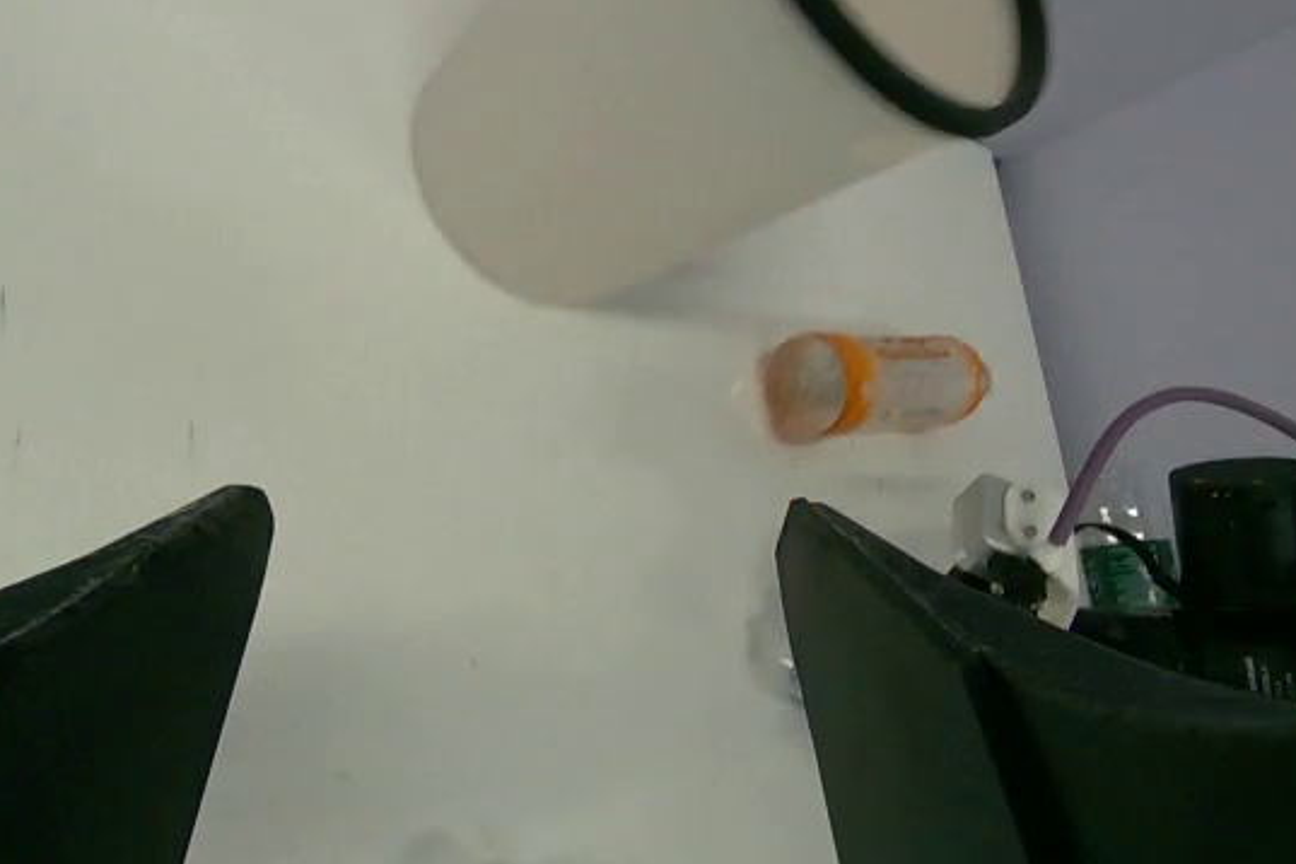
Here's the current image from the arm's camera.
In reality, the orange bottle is sixty-three millimetres wide.
